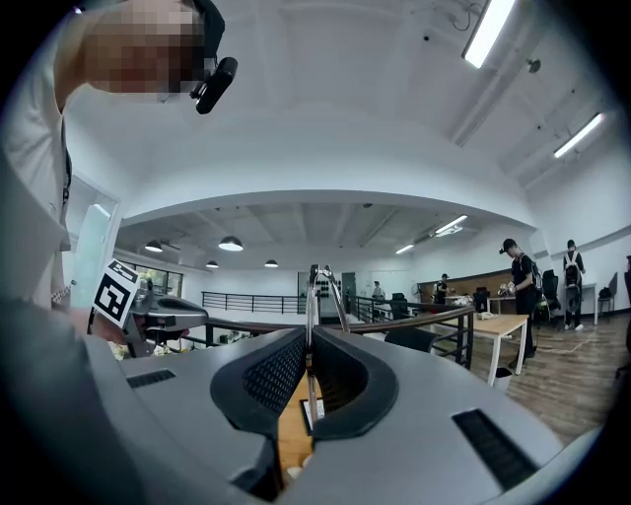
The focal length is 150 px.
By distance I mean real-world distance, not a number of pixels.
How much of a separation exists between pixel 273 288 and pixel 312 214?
3690mm

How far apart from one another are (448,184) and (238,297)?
7.48 metres

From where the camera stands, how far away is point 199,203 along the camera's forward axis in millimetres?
1339

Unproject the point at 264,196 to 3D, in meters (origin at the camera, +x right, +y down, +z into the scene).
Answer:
(-0.489, -0.546, 1.343)

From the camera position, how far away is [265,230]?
5055 millimetres

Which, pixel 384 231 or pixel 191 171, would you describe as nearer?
pixel 191 171

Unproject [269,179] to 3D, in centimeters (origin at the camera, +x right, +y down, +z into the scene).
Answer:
(-43.7, -70.9, 130.0)

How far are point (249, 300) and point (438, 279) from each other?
24.744 feet

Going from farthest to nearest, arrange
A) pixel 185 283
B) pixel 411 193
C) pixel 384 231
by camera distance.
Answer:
pixel 185 283 > pixel 384 231 > pixel 411 193

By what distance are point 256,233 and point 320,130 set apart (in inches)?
175.19

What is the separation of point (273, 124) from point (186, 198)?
133.9 centimetres

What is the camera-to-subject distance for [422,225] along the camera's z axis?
415.1 cm

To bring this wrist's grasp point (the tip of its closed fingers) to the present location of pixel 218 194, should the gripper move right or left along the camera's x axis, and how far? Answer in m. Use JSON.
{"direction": "left", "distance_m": 0.964}

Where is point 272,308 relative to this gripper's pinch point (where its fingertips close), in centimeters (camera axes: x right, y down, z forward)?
(-186.3, 233.6, 604.2)

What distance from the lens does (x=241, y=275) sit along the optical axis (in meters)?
6.23

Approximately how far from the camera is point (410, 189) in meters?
1.29

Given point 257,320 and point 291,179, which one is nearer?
point 291,179

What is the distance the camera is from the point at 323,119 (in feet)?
4.83

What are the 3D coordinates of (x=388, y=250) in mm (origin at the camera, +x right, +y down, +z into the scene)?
(3308, -154, 6317)

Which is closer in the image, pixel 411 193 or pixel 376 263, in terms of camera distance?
pixel 411 193

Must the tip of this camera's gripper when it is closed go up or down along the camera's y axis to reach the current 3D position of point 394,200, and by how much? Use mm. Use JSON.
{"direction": "up", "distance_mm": 595}

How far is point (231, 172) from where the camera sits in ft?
4.36

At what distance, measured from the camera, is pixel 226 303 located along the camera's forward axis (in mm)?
5973

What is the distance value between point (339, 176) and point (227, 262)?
6.66 m

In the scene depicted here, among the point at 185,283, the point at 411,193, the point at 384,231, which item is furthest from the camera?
the point at 185,283

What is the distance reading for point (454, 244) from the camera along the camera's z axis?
3.82 metres

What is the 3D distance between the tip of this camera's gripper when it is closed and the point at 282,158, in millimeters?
1642
